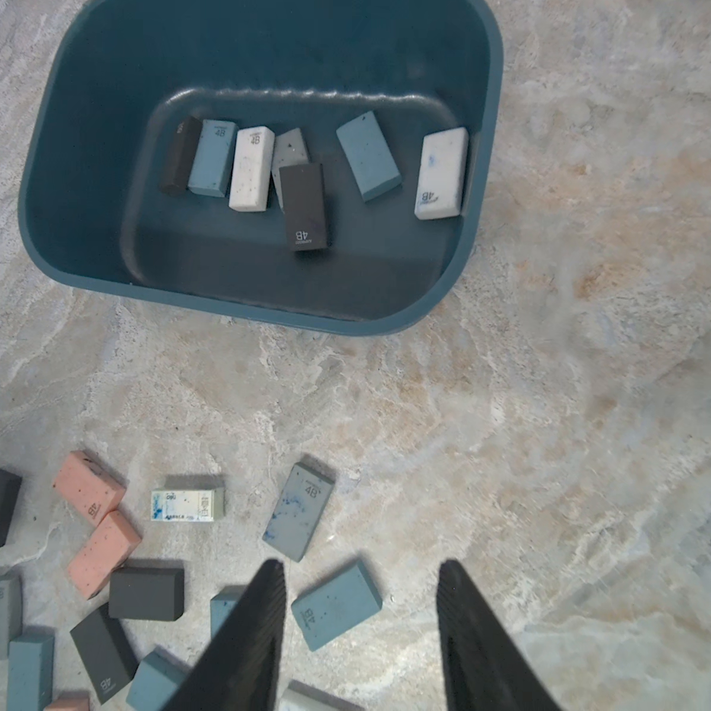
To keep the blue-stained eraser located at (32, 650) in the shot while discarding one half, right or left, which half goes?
right
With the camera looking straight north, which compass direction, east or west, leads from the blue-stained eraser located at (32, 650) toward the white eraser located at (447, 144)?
east
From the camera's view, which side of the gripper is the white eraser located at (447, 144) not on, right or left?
left
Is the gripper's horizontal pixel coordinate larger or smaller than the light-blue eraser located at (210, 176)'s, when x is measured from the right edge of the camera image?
smaller
